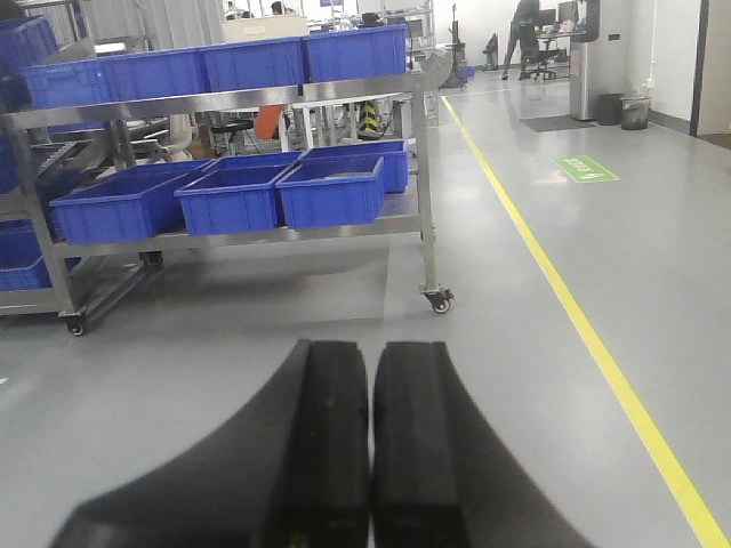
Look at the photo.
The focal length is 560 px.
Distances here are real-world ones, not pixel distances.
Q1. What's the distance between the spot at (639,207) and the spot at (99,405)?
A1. 8.9 feet

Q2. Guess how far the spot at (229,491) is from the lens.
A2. 0.2 feet

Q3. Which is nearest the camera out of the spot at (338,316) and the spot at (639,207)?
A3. The spot at (338,316)

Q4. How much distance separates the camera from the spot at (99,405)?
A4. 6.0 feet

